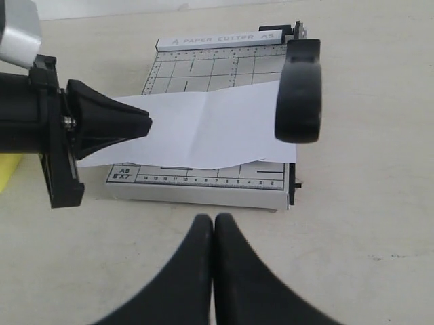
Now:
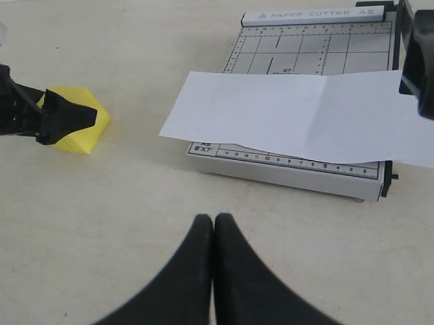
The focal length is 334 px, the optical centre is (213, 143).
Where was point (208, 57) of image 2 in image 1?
[127, 82]
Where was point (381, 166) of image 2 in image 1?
[286, 177]
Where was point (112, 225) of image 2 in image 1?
[29, 268]
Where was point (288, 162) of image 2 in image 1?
[205, 182]
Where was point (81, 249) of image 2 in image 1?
out of view
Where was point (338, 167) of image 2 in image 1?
[249, 182]
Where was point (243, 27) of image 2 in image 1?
[158, 52]
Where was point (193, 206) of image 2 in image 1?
[116, 236]
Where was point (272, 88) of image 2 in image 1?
[187, 110]
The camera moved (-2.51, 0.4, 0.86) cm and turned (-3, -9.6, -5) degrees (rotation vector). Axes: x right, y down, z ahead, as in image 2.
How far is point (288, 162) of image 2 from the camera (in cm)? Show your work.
In image 1: (205, 182)
Lens distortion: small
Without the rotation = (205, 182) rotated by (3, 9.6, 5) degrees = (259, 166)
Disparity in x = 259 - 288 = -29 px
Pixels from centre = 259 - 213 = 46 px
Depth = (focal length * move right - pixels from centre * move ahead) / disparity = (334 * (-2.51) - 46 * 0.86) / (-29) = (-838.34 - 39.56) / (-29) = -877.9 / (-29) = 30.3 cm
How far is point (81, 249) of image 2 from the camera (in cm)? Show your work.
In image 1: out of view, so can't triangulate
Depth: about 34.7 cm
